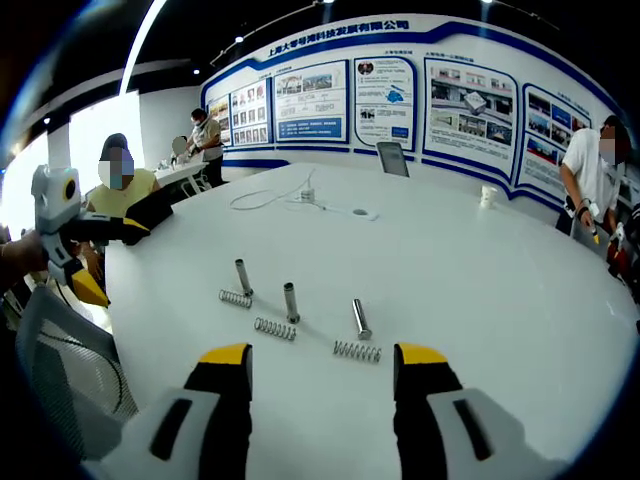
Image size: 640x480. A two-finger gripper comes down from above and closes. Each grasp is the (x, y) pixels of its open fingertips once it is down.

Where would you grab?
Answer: [[346, 319], [372, 318]]

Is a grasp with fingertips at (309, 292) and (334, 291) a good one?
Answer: No

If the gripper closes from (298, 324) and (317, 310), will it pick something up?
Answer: No

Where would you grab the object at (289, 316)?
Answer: [[281, 311], [299, 298]]

